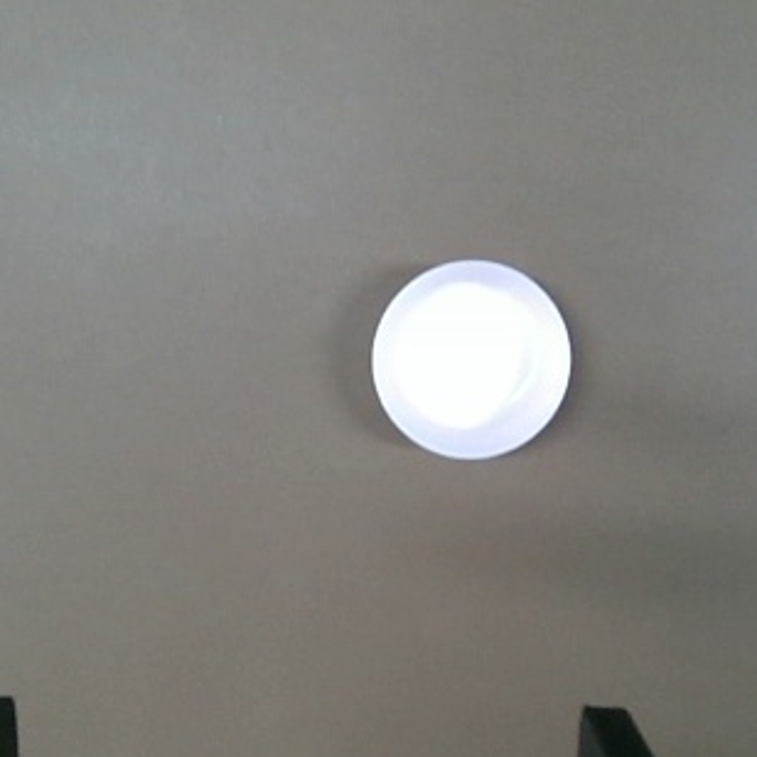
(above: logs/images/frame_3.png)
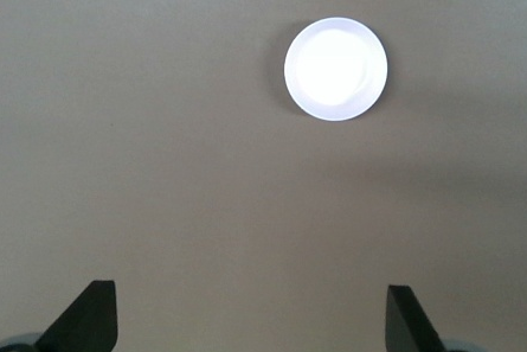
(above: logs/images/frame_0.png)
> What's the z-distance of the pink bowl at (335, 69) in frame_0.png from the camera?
Depth: 57.9cm.
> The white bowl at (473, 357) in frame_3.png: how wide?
12.5cm, roughly.
